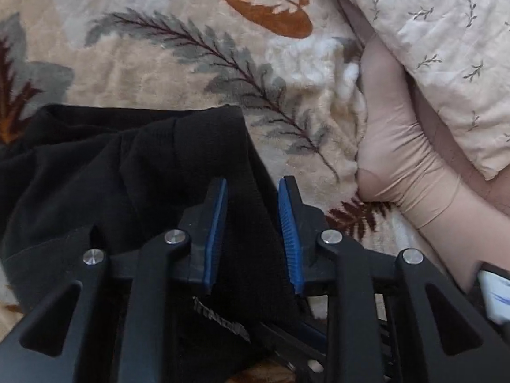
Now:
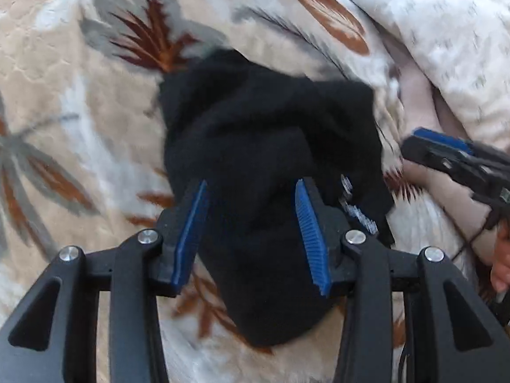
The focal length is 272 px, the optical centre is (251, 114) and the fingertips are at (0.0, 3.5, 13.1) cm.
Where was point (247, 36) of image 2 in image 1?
[101, 63]
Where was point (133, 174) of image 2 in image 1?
out of view
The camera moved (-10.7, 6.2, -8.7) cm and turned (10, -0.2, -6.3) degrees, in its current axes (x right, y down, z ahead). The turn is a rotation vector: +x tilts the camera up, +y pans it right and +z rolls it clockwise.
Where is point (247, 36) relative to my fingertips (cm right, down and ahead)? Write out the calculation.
Same point in image 1: (101, 63)
Lens distortion: too large to triangulate
Estimated depth ≈ 27.7 cm
Right of the camera ≈ -0.4 cm
Down from the camera ≈ -8.2 cm
From the fingertips = (right, down, depth) − fingertips = (-0.4, -8.2, 27.7) − (0.0, 3.5, 13.1) = (-0.4, -11.7, 14.6) cm
Between the fingers? no
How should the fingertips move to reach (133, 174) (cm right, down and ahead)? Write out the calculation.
Same point in image 1: out of view, so can't triangulate
Estimated depth ≈ 17.1 cm
Right of the camera ≈ -8.1 cm
Down from the camera ≈ 4.1 cm
From the fingertips = (right, down, depth) − fingertips = (-8.1, 4.1, 17.1) − (0.0, 3.5, 13.1) = (-8.1, 0.6, 4.0) cm
Between the fingers? no
